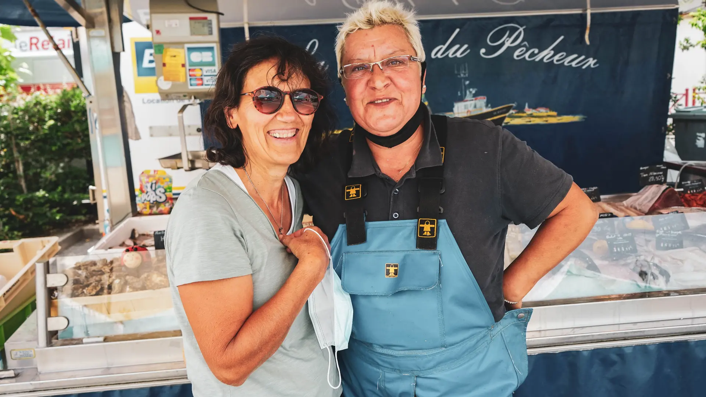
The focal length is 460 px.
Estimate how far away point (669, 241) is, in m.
2.67
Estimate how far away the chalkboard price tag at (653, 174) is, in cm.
397.7
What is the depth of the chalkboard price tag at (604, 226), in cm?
264.1
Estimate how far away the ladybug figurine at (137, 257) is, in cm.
236.7
